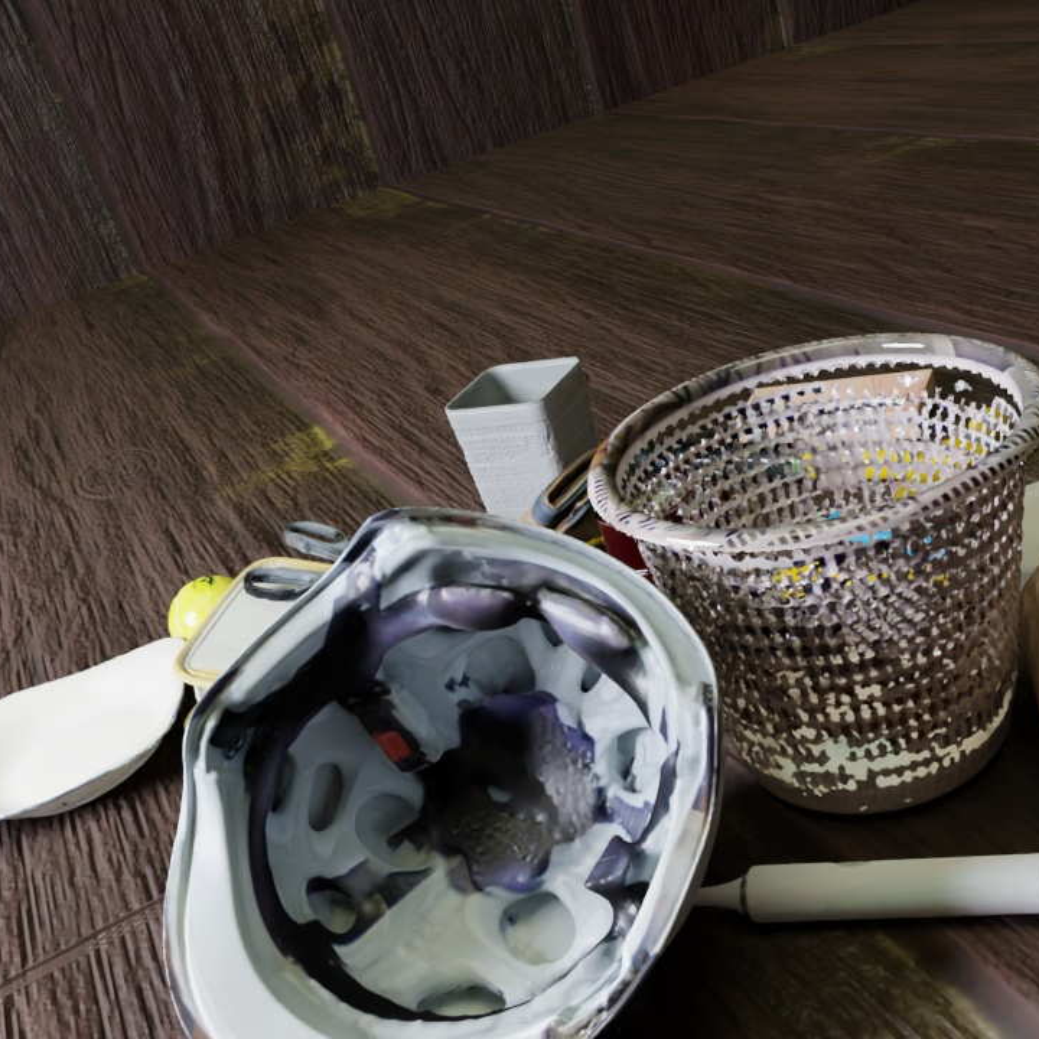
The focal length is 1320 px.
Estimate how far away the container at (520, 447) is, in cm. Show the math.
Edge pixels: (477, 375), (532, 506)
True size parallel to the image plane ≈ 11.5 cm
Apparent size = √((532 − 477)² + (506 − 375)²) = 142 px
Depth = focal length × true size / apparent size = 1320 × 11.5 / 142 = 106.9 cm
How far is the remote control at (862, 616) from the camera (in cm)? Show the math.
Edge pixels: (784, 614), (976, 622)
True size parallel to the image plane ≈ 11.8 cm
Apparent size = √((976 − 784)² + (622 − 614)²) = 192 px
Depth = focal length × true size / apparent size = 1320 × 11.8 / 192 = 81.1 cm
